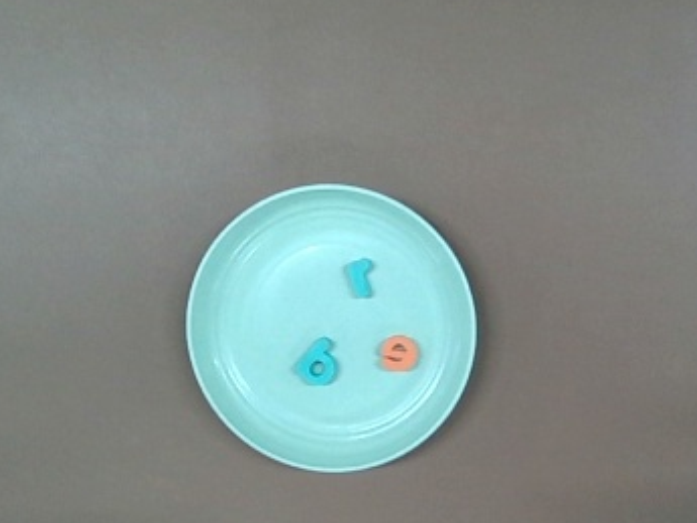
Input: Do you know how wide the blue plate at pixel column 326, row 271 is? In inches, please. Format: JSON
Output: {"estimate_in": 7.8}
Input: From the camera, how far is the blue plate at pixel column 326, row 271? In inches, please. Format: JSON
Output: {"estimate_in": 21.6}
